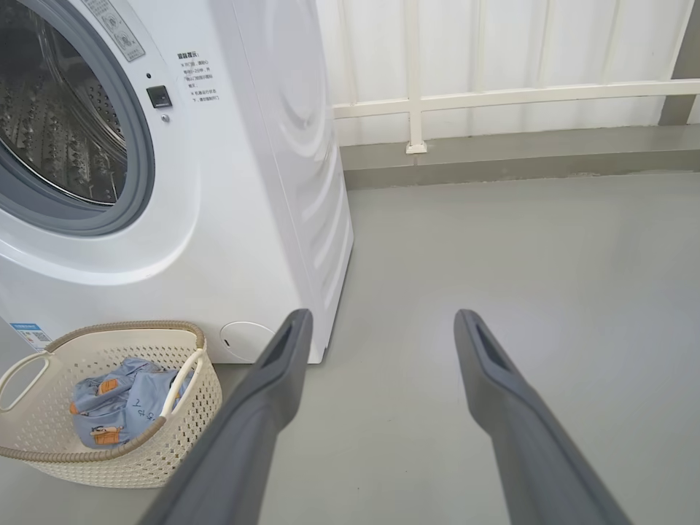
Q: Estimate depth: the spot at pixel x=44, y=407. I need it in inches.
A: 21.5 inches.
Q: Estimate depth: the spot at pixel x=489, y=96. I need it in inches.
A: 40.8 inches.
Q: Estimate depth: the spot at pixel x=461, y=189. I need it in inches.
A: 42.8 inches.
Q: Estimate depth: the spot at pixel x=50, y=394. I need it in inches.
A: 22.0 inches.
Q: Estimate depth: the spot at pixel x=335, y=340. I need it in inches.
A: 25.9 inches.
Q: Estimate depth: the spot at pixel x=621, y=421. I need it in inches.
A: 17.6 inches.
